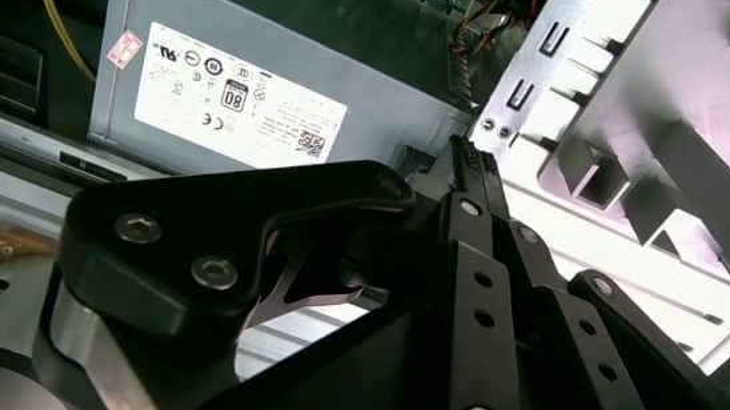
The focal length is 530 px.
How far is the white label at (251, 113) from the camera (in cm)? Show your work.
True size ≈ 7.7 cm
Opposite edges: (143, 69), (330, 146)
Size in pixels = √((330 − 143)² + (146 − 69)²) = 202 px
Depth = focal length × true size / size in pixels = 530 × 7.7 / 202 = 20.2 cm
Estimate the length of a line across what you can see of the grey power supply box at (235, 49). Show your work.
True size ≈ 15.6 cm
Opposite edges: (101, 54), (446, 42)
Size in pixels = √((446 − 101)² + (54 − 42)²) = 345 px
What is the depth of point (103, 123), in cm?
21.3
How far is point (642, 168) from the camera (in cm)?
38.8
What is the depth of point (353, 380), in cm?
7.2
